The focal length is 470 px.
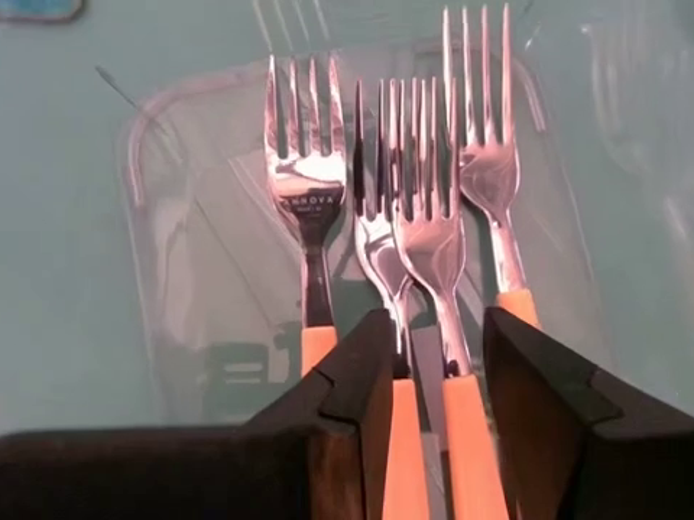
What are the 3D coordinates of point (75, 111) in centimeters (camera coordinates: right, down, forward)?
(-8.9, -4.9, 16.2)

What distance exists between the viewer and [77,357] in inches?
5.92

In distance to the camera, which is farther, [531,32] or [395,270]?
[531,32]

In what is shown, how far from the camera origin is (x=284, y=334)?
0.151 meters

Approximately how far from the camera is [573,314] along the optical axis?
150 mm

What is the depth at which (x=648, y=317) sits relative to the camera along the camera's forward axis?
0.150 metres

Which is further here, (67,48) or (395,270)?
(67,48)

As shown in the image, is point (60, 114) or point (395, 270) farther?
point (60, 114)

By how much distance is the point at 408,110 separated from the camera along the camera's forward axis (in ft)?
0.504

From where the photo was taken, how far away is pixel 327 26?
0.167 meters

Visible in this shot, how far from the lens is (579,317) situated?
150 millimetres

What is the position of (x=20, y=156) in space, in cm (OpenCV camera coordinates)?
(-10.5, -3.3, 16.0)

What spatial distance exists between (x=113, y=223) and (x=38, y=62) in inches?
2.43

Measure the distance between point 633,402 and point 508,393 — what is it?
0.084 ft

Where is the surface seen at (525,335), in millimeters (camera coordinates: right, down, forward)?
(34, 14, 86)

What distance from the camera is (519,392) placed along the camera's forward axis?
0.078m

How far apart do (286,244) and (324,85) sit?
5.6 cm

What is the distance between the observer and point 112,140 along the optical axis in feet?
0.528

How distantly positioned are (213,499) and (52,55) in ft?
0.584

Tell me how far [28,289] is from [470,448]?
0.141 metres

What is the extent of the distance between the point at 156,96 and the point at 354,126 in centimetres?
6.7
